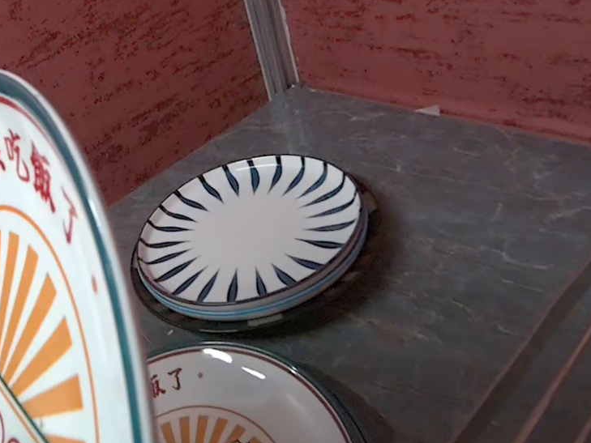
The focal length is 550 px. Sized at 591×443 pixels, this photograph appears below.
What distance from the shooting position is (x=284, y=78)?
0.830m

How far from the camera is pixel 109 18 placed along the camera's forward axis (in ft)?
2.087

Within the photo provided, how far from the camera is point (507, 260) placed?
1.579ft

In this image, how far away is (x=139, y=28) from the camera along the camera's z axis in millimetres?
669

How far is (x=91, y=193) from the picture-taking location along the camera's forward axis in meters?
0.090

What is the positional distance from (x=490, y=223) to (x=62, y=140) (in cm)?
45.7

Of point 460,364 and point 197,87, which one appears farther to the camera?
point 197,87

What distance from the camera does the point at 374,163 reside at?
0.616 m

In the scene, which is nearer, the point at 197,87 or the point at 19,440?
the point at 19,440

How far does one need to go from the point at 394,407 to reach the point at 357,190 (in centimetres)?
17.9

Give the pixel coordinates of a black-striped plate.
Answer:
[248,232]

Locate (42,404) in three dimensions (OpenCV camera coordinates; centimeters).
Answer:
(-5.7, 4.0, 11.7)

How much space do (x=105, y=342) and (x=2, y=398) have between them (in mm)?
66

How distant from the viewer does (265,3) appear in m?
0.768

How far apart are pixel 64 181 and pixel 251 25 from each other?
0.735 m

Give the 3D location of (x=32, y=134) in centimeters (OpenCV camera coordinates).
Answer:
(-5.8, -1.8, 11.1)

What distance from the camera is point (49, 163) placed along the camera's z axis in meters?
0.107

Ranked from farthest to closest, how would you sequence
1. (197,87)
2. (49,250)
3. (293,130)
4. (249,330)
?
(197,87) → (293,130) → (249,330) → (49,250)
